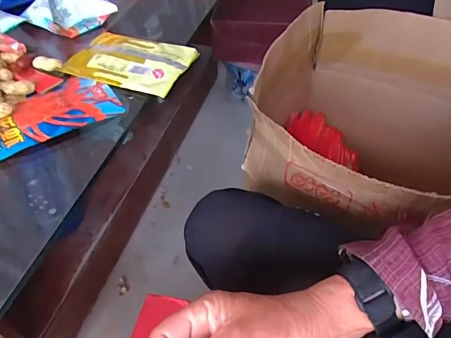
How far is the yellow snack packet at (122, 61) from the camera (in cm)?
50.5
